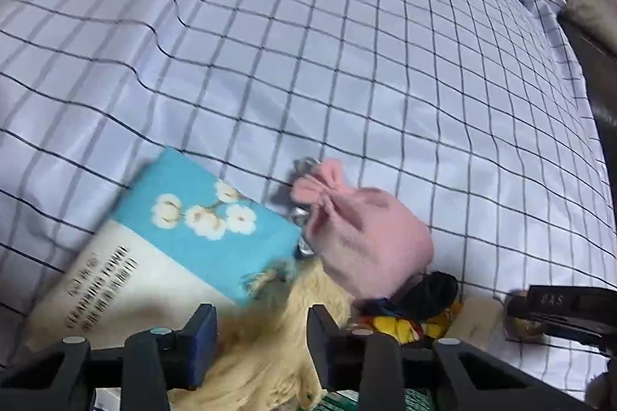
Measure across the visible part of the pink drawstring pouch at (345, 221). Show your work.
Physical span ~ 10.3 cm
Endpoints: (299, 178), (408, 279)
Span in the image = sqrt((408 - 299)**2 + (279 - 178)**2) = 149 px
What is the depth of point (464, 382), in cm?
7.4
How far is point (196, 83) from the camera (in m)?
0.30
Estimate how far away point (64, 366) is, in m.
0.08
